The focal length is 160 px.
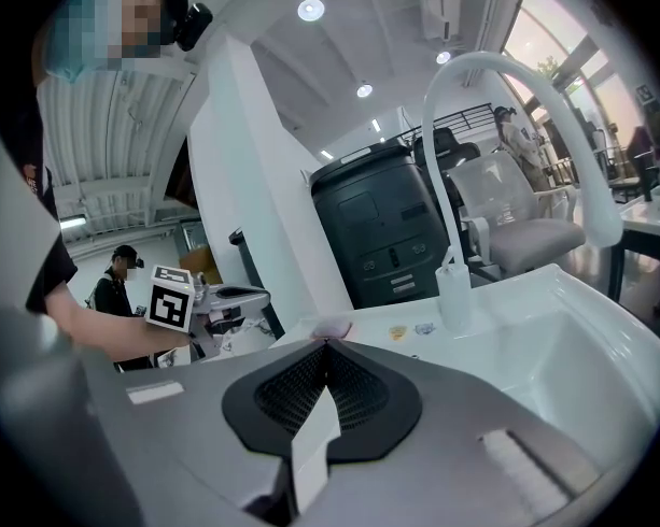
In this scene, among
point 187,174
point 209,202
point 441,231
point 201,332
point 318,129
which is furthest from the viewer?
point 318,129

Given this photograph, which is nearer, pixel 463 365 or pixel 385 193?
pixel 463 365

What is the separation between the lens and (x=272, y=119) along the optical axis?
0.582m

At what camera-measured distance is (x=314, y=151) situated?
466.1cm

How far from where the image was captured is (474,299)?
261 mm

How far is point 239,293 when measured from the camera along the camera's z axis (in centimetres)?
27.6

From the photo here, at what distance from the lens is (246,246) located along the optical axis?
1.073 meters

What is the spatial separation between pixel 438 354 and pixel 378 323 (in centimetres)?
15.1

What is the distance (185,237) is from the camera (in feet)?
5.251

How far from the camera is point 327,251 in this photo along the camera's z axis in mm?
679

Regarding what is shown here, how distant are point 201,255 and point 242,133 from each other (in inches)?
42.66

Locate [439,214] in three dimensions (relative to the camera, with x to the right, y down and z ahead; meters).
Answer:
(0.518, -0.229, 0.665)

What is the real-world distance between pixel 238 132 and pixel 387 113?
20.570 ft

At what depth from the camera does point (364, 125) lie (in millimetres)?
4520

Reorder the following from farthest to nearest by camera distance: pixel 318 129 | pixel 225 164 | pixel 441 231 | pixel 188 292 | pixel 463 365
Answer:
pixel 318 129 > pixel 441 231 > pixel 225 164 > pixel 463 365 > pixel 188 292

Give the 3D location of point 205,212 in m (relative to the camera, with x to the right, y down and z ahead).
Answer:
(-1.040, -0.422, 1.125)

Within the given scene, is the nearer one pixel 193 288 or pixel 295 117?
pixel 193 288

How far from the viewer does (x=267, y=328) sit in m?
0.659

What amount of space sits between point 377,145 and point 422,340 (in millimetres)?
688

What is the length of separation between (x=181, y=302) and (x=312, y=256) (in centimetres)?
43.9

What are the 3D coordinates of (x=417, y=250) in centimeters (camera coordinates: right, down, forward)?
(37.6, -5.7, 65.3)

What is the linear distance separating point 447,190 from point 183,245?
273.0 centimetres

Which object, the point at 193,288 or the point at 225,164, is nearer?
the point at 193,288
